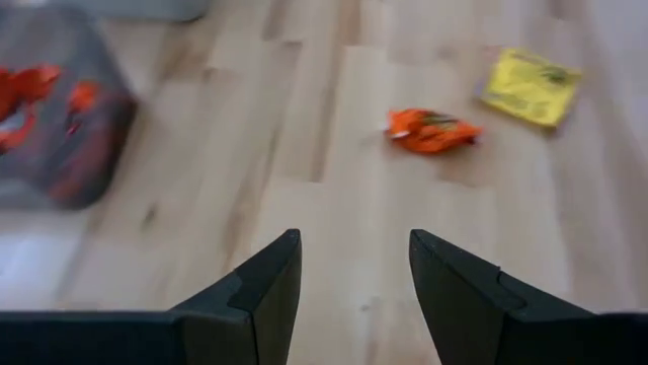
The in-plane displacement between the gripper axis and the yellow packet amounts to 169 millimetres to the right and 40 millimetres up.
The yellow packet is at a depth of 285 millimetres.
